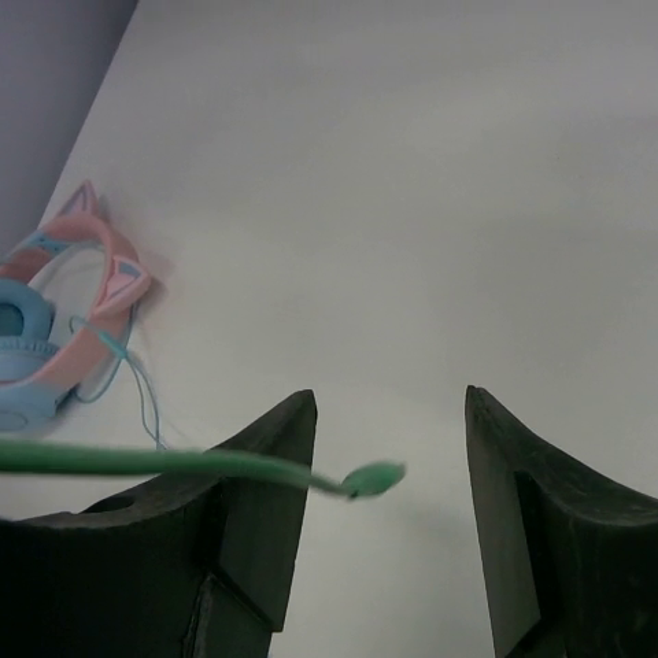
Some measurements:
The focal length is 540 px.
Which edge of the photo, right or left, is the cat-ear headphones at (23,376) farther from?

right

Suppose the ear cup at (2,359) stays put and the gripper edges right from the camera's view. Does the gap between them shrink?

no

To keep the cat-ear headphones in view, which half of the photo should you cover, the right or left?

right

